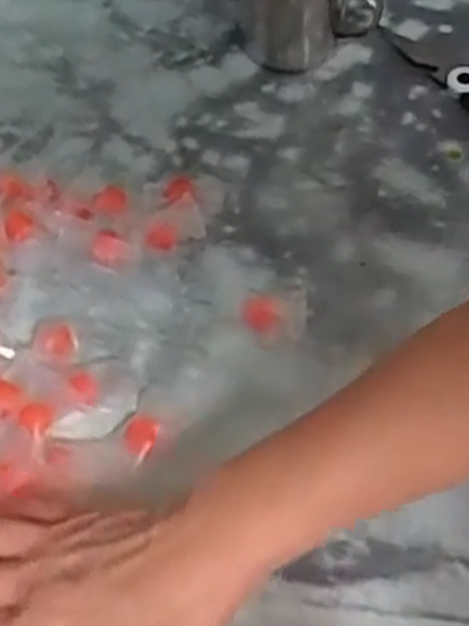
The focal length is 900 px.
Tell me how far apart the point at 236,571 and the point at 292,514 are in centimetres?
3.2

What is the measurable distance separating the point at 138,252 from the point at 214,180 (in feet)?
0.252

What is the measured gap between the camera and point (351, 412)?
38.3 cm

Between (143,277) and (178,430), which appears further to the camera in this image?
(143,277)

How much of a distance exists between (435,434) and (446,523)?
10.9 cm

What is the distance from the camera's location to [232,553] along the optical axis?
15.14 inches

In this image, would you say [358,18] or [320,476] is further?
[358,18]

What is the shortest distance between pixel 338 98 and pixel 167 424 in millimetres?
273

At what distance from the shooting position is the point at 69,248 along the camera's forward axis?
0.562 m

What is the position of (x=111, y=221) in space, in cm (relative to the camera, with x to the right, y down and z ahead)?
(-7.8, -5.8, 56.9)

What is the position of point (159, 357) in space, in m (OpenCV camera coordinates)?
(-0.043, 0.025, 0.527)

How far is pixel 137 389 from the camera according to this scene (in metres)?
0.517

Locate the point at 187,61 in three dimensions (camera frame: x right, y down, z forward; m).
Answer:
(-0.035, -0.188, 0.655)

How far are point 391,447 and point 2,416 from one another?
235mm

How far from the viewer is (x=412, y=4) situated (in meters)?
0.677

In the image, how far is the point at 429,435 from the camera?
374mm

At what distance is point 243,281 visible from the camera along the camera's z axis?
0.548m

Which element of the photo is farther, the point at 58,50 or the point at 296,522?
the point at 58,50

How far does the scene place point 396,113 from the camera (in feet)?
2.024

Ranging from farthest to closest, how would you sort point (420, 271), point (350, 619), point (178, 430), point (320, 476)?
point (420, 271) → point (178, 430) → point (350, 619) → point (320, 476)

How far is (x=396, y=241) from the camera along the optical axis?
563 millimetres

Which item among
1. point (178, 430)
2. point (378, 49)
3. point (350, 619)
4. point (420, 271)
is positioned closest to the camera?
point (350, 619)

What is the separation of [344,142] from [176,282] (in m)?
0.154
